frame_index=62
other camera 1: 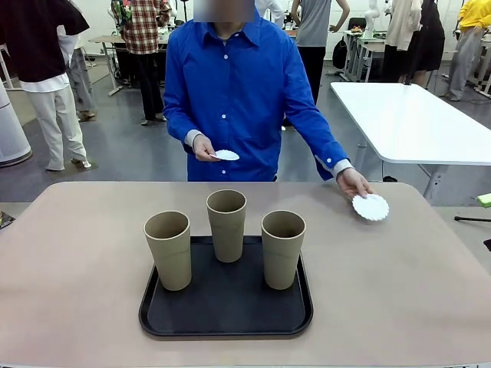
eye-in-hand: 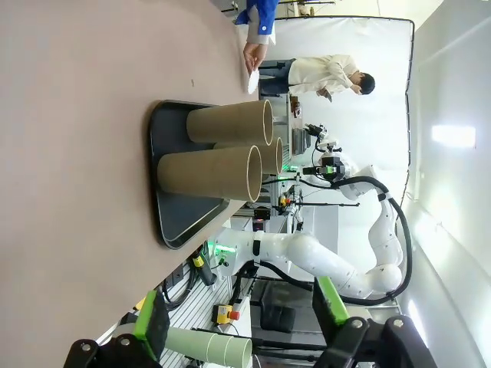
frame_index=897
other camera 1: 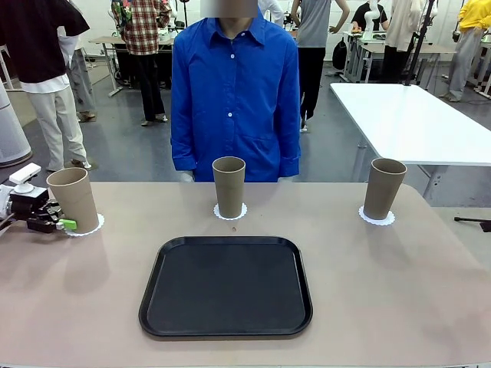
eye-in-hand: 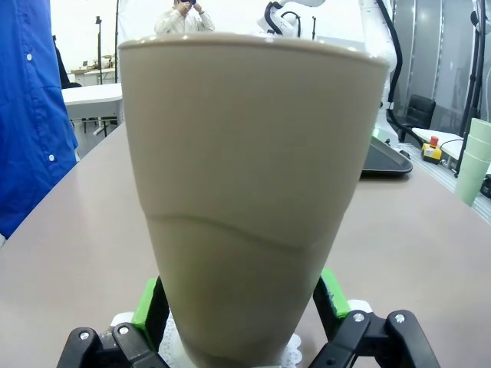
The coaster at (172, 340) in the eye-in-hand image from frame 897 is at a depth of 0.146m.
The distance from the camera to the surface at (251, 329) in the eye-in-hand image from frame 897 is 0.103m.
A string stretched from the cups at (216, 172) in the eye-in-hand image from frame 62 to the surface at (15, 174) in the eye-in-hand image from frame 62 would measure 0.263m.
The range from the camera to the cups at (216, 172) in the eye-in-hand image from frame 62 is 0.397m.
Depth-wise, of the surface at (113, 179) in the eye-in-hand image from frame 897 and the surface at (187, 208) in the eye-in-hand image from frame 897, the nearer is the surface at (187, 208) in the eye-in-hand image from frame 897.
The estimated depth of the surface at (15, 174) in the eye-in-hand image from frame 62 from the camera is 0.200m.
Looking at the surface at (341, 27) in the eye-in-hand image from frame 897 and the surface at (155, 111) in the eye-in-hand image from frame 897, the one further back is the surface at (341, 27) in the eye-in-hand image from frame 897.
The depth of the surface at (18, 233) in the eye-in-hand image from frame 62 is 0.204m.
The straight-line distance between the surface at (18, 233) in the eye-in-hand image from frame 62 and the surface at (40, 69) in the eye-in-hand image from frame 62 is 0.164m.
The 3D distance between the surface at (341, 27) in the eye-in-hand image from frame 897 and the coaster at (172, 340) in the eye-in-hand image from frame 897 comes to 3.195m.
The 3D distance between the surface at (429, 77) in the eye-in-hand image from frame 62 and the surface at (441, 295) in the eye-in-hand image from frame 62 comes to 2.668m.
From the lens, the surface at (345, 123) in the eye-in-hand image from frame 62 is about 3.093m away.
